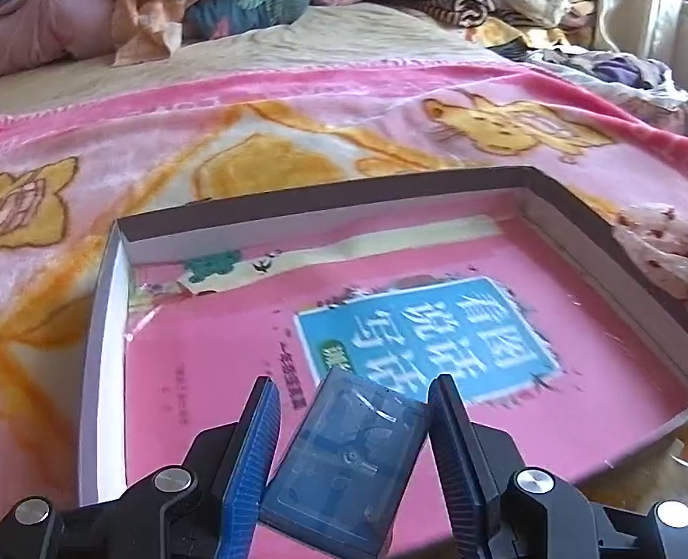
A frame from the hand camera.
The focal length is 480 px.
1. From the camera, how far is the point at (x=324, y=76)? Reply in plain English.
It's about 63.0cm away.
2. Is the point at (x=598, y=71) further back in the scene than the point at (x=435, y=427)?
Yep.
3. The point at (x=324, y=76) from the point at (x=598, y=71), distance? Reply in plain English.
Roughly 107.4cm.
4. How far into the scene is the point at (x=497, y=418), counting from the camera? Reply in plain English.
Maybe 20.5cm.
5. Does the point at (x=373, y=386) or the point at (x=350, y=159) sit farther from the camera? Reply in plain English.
The farther one is the point at (x=350, y=159).
